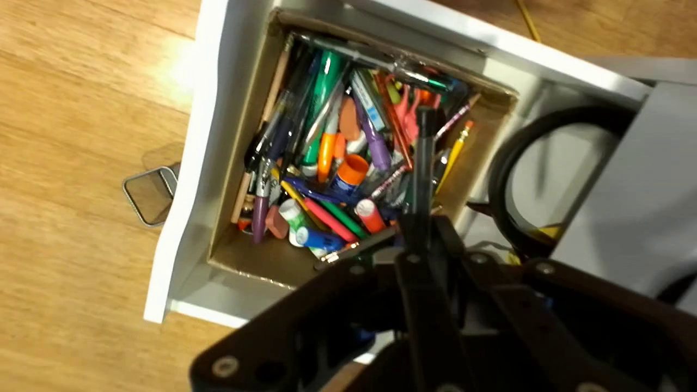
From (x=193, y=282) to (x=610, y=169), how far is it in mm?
374

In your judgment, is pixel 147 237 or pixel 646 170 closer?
pixel 646 170

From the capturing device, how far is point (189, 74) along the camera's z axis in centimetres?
74.8

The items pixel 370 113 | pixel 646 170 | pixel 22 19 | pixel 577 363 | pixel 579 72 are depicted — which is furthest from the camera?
pixel 22 19

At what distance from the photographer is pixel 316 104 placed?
0.374m

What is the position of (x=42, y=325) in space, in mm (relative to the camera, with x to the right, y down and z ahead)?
(-747, 307, 969)

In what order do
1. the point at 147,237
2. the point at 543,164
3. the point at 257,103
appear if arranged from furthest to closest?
the point at 147,237, the point at 543,164, the point at 257,103

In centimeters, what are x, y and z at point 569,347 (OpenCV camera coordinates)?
(4.3, 3.0, 7.9)

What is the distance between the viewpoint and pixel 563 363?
7.5cm

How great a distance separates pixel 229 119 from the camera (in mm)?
332

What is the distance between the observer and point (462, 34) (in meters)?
0.281

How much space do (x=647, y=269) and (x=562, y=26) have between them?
615mm

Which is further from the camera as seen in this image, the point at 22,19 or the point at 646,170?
the point at 22,19

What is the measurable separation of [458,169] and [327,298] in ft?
0.958

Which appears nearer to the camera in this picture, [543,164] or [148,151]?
[543,164]

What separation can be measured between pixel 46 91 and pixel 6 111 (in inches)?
3.81

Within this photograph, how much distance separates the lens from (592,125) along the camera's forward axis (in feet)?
1.323

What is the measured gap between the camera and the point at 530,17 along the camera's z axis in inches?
27.39

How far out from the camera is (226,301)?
39.4 cm

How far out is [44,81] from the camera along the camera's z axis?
2.473 ft

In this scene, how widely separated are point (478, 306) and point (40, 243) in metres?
1.061

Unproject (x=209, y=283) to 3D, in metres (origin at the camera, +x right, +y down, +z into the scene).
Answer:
(-0.142, 0.085, 0.402)

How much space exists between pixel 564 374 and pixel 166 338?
3.557ft
